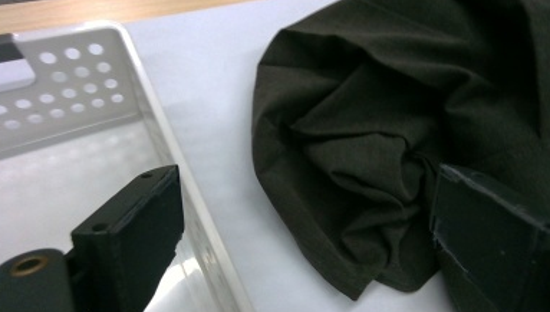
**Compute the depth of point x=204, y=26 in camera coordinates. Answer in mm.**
357 millimetres or so.

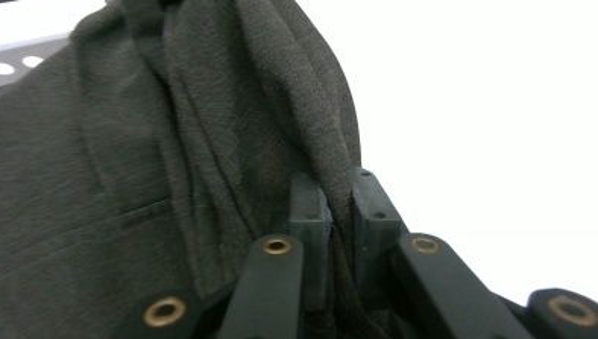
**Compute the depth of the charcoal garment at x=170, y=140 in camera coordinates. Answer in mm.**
123 millimetres or so.

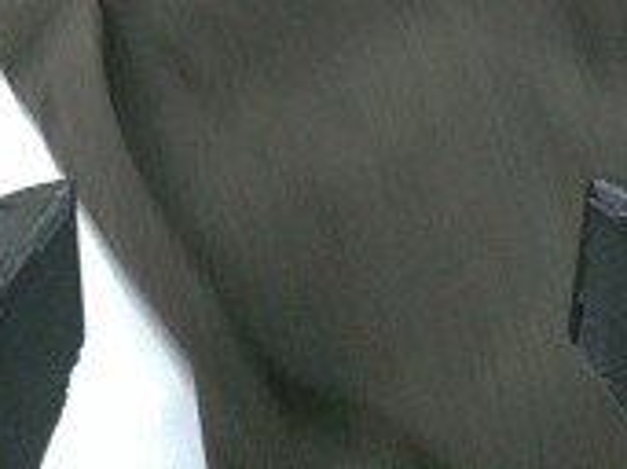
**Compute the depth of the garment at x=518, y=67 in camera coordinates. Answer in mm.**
240 millimetres or so.

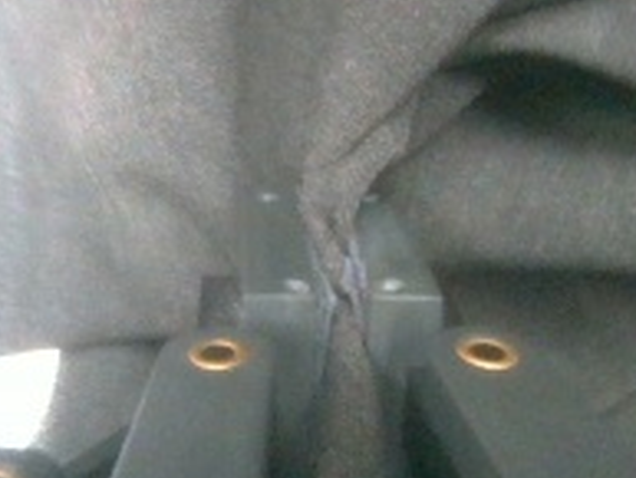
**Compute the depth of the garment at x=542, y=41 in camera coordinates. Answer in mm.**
101 millimetres or so.

